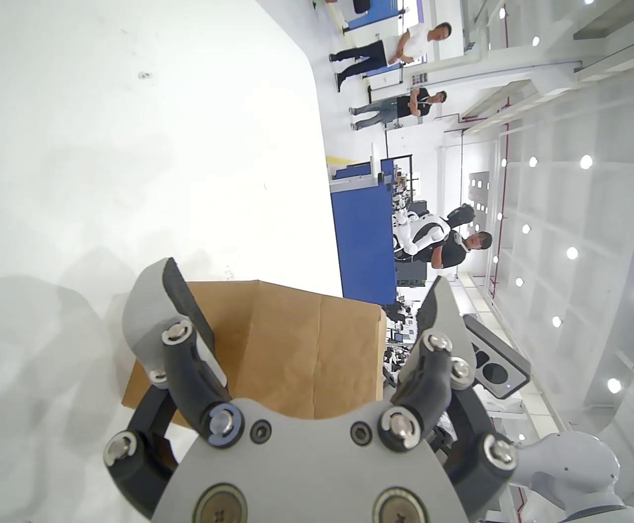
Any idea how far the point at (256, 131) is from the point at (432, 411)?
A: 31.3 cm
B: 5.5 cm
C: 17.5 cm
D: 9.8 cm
A
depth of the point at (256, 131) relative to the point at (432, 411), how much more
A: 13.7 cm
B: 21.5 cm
B
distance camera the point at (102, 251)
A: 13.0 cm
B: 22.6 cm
A
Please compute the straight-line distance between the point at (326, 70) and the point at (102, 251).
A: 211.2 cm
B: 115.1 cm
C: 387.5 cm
C
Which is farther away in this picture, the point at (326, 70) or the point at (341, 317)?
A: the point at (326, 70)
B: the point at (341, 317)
A
